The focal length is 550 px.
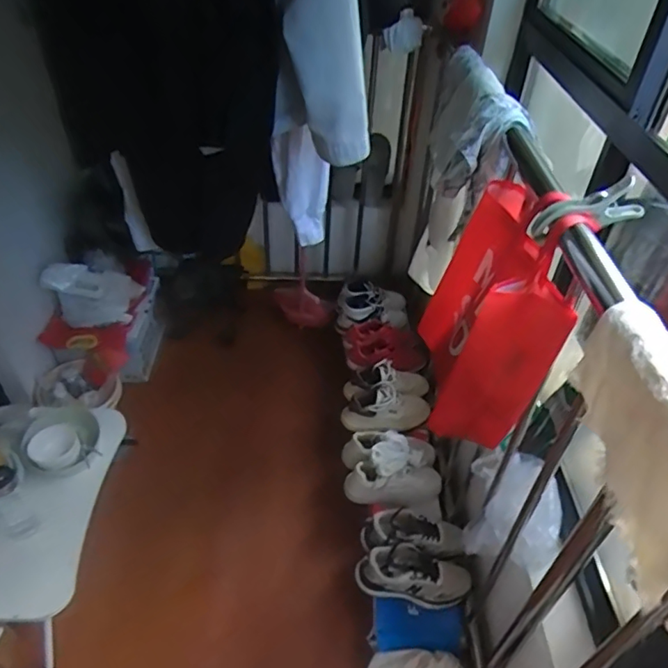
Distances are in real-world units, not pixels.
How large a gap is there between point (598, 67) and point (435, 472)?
1059 mm

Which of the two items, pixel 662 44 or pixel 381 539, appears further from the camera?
pixel 381 539

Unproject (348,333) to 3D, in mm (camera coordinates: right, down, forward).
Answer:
(51, -1, 1887)

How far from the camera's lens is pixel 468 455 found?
1.411m

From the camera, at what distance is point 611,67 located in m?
1.014

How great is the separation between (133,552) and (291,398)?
0.767m

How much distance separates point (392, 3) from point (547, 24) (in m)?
0.437

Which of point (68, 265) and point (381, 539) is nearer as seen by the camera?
point (381, 539)

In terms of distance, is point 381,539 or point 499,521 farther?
point 381,539

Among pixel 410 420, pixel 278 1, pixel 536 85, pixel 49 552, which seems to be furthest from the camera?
pixel 410 420

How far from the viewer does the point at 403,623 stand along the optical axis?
1336 mm

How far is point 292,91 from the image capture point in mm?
907

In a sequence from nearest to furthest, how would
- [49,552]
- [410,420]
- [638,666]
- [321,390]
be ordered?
1. [638,666]
2. [49,552]
3. [410,420]
4. [321,390]

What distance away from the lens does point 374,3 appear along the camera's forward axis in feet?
3.549

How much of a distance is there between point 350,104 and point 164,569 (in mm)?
1452

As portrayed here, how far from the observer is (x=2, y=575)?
1269 mm

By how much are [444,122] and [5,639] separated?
5.013 ft

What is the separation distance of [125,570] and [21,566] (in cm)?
43.8

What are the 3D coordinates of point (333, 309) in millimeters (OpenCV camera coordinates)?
(-1, -90, 2064)

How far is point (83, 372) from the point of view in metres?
1.779

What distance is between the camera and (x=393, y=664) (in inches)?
49.36

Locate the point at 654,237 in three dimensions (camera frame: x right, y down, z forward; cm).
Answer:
(72.3, -21.7, 124.1)

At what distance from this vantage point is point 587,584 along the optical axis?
107.6 cm
